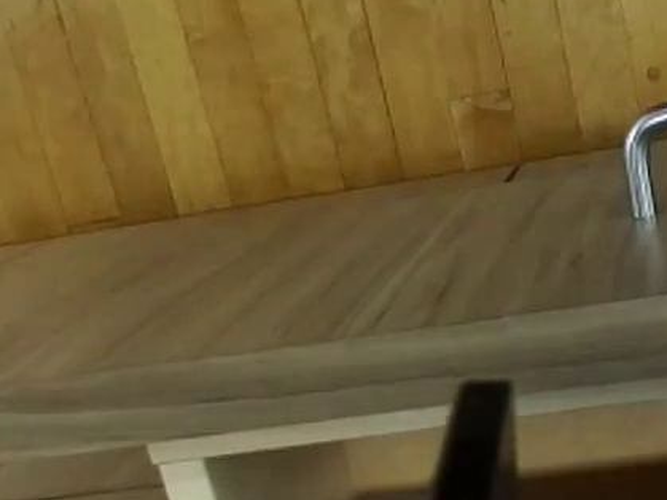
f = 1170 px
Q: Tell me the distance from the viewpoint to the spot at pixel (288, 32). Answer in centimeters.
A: About 108.1 cm from the camera.
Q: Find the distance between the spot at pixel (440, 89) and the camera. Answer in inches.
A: I'd say 41.3 in.
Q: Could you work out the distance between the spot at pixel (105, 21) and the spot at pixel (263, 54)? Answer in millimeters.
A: 150 mm or so.
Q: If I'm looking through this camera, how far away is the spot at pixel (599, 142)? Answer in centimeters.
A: 101.3 cm or so.
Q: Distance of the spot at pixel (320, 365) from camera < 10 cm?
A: No
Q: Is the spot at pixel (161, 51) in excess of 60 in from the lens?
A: No
